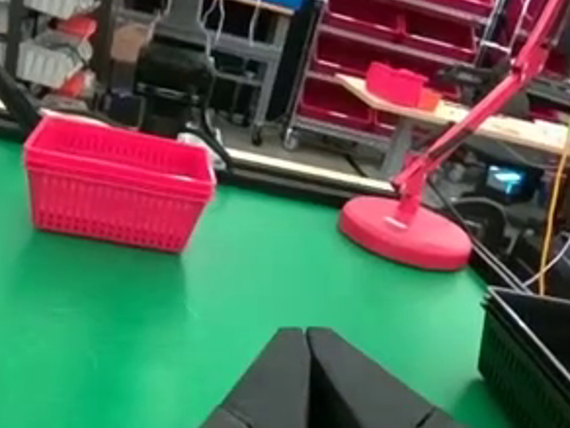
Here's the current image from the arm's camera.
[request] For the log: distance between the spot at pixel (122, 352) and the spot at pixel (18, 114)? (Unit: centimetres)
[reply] 40.9cm
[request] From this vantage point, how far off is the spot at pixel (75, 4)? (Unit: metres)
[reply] 2.548m
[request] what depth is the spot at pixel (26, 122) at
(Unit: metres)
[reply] 0.679m
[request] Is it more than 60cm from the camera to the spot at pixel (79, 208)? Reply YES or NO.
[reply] NO
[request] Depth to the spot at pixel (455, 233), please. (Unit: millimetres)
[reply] 702mm
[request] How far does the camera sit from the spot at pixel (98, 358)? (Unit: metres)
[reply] 0.357m
